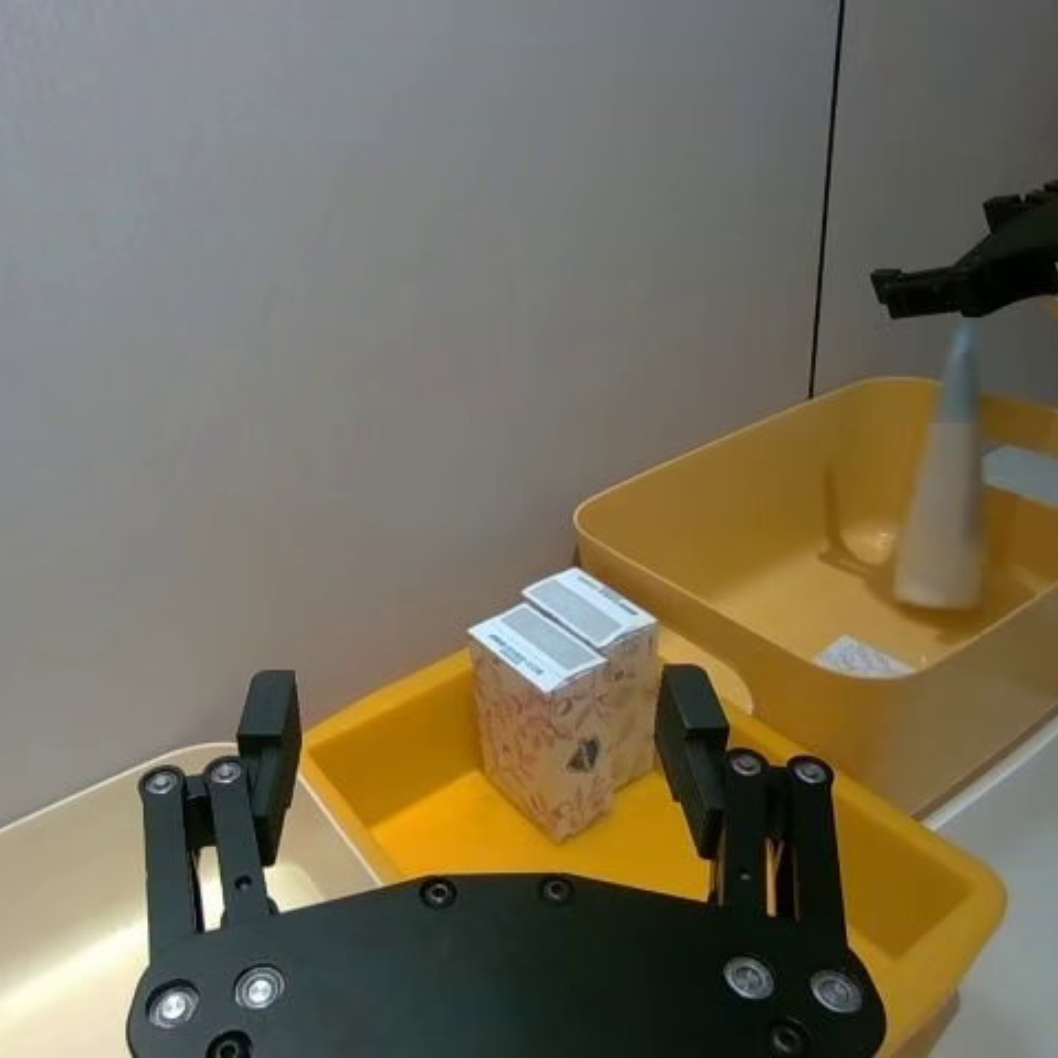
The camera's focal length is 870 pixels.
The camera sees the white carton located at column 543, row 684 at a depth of 14.8 in.
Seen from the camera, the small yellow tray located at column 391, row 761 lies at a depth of 17.1 in.
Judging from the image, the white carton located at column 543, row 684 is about 4.4 in long.
